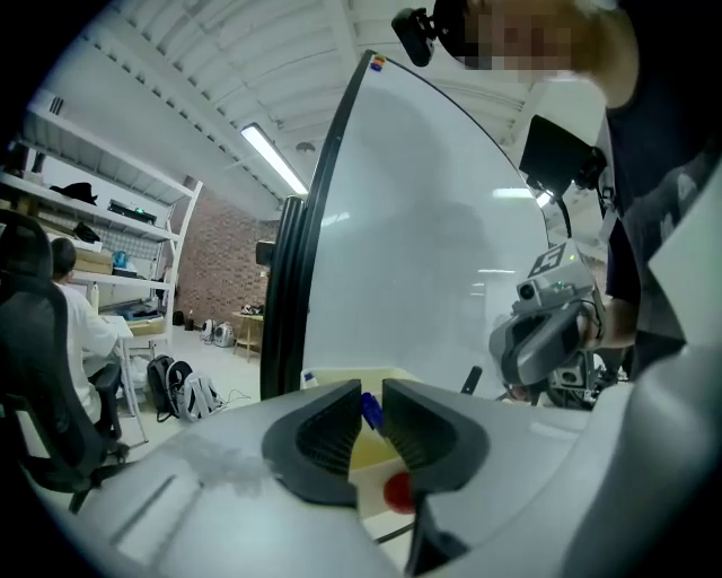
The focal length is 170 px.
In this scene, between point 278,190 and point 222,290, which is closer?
point 278,190

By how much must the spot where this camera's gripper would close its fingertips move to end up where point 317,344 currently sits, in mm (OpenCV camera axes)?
(-58, 2, 59)

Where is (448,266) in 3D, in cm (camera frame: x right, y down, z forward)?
(13.2, -3.9, 25.4)

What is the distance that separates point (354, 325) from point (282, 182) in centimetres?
293.6

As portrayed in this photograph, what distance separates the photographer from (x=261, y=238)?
2.944 metres

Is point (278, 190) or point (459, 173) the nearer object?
point (459, 173)

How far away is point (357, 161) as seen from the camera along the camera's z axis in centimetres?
19.2

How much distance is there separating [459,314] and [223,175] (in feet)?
9.737

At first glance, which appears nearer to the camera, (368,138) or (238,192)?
(368,138)

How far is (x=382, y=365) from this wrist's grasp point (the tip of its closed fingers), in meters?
0.102

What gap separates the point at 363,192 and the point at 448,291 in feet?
0.627

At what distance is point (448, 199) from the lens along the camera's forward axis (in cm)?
26.3

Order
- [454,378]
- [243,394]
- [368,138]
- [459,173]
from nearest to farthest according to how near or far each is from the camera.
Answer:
1. [368,138]
2. [454,378]
3. [459,173]
4. [243,394]

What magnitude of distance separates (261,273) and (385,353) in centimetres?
345.0

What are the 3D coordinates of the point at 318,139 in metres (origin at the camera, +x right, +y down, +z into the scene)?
(-0.486, -1.574, 1.374)

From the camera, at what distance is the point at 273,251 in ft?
0.475

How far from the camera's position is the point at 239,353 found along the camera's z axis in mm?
2642

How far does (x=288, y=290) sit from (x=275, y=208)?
339.9 centimetres

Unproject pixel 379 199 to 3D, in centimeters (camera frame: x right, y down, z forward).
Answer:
(1.8, -12.0, 20.5)

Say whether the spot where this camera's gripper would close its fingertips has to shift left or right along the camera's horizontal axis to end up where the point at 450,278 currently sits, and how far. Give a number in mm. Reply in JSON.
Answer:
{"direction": "right", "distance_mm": 128}

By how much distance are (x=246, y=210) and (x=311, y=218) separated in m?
3.308

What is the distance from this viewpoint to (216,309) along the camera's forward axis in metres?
2.902

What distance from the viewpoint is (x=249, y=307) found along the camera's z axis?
9.545ft

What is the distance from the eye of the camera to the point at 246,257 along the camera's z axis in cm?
293.9

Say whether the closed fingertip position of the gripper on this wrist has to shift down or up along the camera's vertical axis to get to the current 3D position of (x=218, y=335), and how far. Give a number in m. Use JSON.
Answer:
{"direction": "down", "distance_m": 0.818}

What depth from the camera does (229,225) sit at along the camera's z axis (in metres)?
2.902

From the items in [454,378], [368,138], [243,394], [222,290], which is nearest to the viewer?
[368,138]
